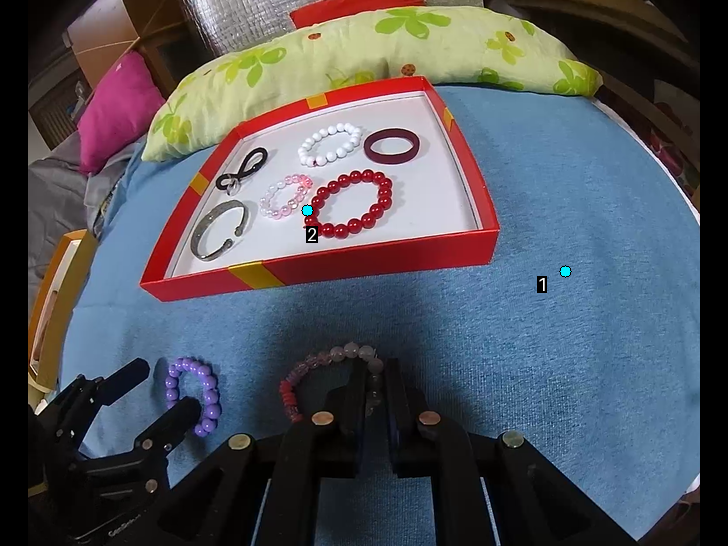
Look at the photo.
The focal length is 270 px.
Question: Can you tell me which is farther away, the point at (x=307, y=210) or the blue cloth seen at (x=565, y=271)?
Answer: the point at (x=307, y=210)

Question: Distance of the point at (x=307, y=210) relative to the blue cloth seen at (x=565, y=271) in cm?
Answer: 17.5 cm

